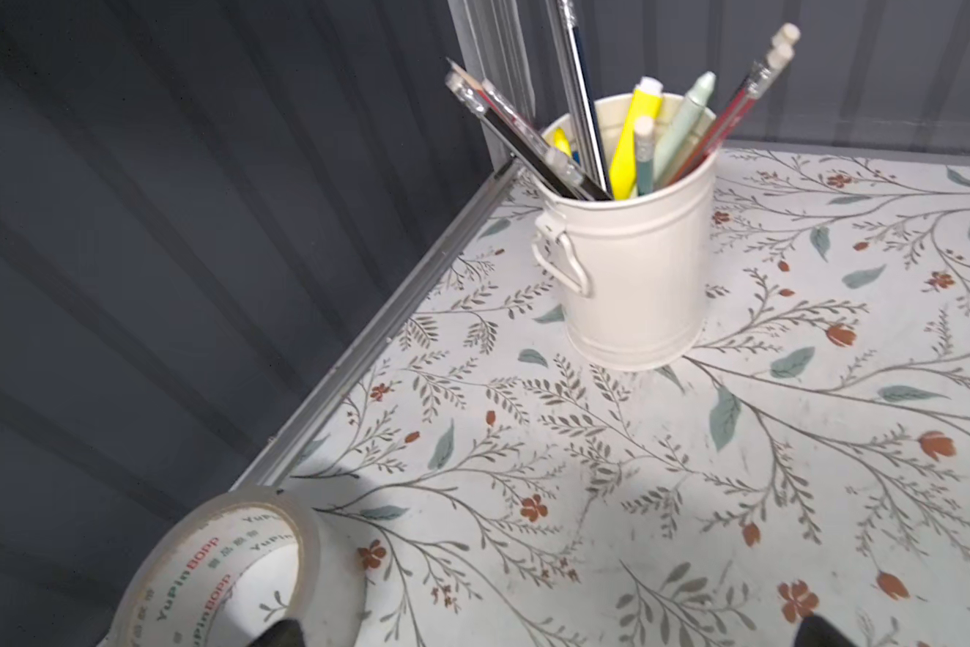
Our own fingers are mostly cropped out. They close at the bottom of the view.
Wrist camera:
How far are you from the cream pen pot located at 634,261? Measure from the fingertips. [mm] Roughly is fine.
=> about 180mm
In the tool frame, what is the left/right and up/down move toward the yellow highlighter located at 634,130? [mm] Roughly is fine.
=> right: 45mm / up: 74mm
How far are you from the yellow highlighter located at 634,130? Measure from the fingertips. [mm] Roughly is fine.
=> about 224mm
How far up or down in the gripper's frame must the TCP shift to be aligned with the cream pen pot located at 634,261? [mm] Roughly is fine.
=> up: 22mm
